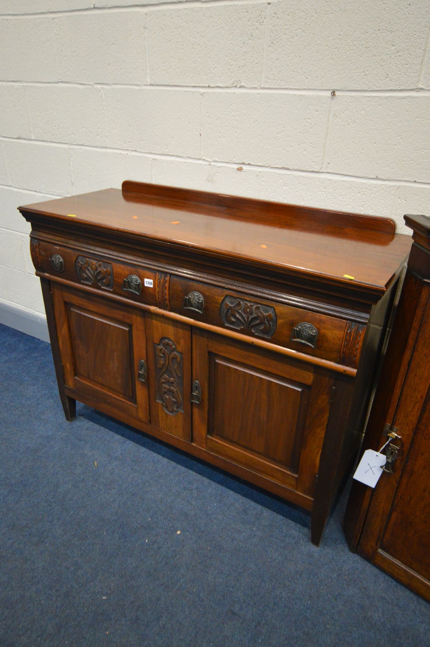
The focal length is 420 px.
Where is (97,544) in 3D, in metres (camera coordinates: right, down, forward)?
(-0.36, 0.68, 1.29)

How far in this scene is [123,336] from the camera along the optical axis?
138cm

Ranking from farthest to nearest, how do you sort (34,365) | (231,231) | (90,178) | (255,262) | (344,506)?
(34,365), (90,178), (344,506), (231,231), (255,262)

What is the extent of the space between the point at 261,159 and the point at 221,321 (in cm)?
63

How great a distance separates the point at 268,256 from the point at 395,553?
913 millimetres

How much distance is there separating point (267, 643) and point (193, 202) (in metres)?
1.37

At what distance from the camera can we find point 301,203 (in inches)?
54.5

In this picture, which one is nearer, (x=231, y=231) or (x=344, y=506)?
(x=231, y=231)

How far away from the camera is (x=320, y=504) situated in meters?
1.19

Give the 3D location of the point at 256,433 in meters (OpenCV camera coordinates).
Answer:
(0.12, 0.32, 1.23)

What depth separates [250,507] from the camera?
4.68 ft

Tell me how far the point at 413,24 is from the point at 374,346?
828mm

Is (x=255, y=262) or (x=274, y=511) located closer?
(x=255, y=262)

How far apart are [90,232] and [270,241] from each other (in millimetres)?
543

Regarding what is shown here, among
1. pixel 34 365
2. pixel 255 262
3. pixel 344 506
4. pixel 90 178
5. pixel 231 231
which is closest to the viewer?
pixel 255 262

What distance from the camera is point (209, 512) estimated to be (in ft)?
4.59

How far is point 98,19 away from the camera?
5.02 feet

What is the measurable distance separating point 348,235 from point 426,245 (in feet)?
1.23

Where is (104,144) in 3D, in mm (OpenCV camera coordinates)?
(-458, -740, 1729)

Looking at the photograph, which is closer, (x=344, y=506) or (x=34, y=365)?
(x=344, y=506)

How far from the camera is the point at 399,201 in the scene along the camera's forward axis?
1237 mm

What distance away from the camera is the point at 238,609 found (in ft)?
3.70

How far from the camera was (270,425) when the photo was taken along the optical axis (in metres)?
1.19
